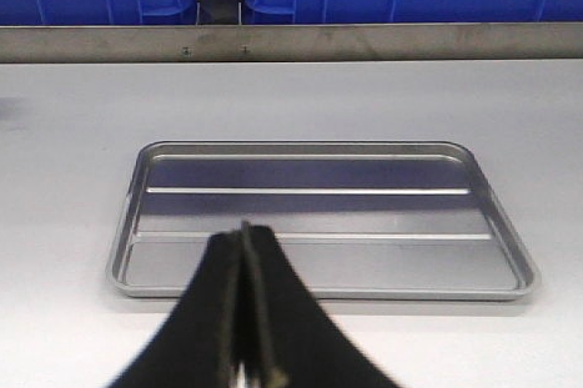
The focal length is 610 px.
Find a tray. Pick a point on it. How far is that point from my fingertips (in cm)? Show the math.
Where the fingertips would meet: pixel (246, 276), depth ≈ 11.7 cm
Tray: pixel (375, 221), depth ≈ 38.8 cm
Forward = object depth − fingertip depth = 38.8 − 11.7 = 27.1 cm
Right of the fingertips ≈ 8.8 cm
Down from the fingertips ≈ 4.0 cm
Total distance = √(forward² + right² + down²) = √(27.1² + 8.8² + 4.0²) = 28.8 cm
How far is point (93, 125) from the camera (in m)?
0.498
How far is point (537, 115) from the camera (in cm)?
50.0
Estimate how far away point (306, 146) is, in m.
0.453
